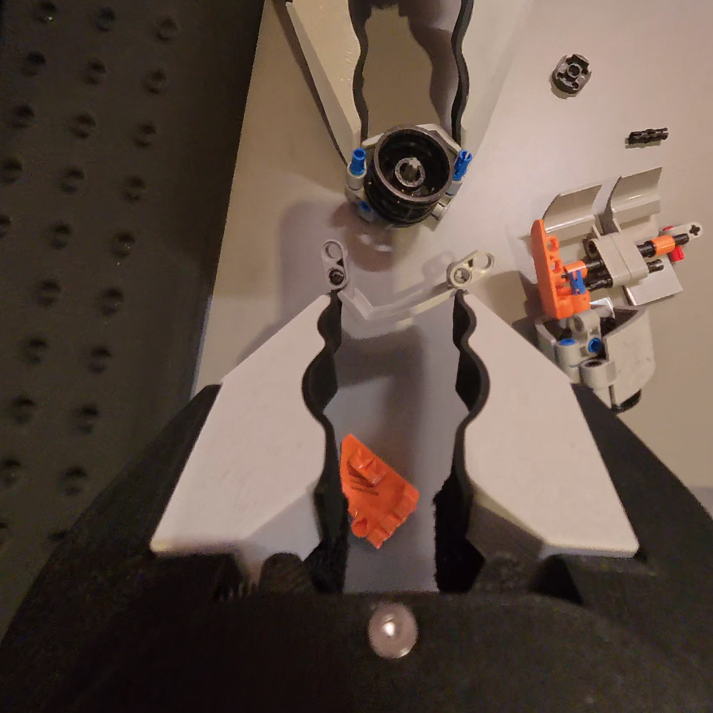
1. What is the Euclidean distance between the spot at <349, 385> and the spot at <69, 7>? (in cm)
18.4 cm
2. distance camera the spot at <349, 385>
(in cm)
18.3 cm
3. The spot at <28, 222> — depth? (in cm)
17.0 cm
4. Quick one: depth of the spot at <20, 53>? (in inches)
6.7 in
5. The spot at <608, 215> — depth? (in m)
0.171 m
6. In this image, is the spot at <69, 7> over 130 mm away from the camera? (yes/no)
yes
